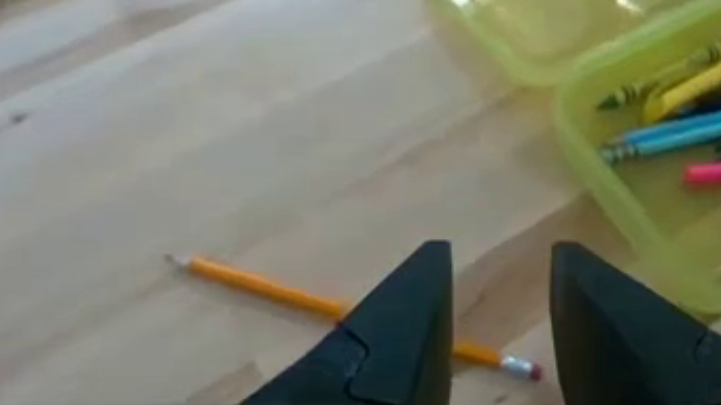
Operator: Which of the yellow pencil at column 660, row 107 or the orange pencil at column 202, row 268 would a wiper moving downward from the image's top border reach sooner?
Robot: the yellow pencil
Operator: With image rows numbered from the top starting at zero, is the row number of the yellow pencil at column 660, row 107 smaller than that of the orange pencil at column 202, row 268?
Robot: yes
Operator: Which direction of camera yaw, right or left, would take the yellow pencil at column 660, row 107 farther from the middle of the image?
Robot: left
Operator: If a robot wrongly reported which side of the yellow pencil at column 660, row 107 the orange pencil at column 202, row 268 is on, what did it report, left or right?
Robot: right
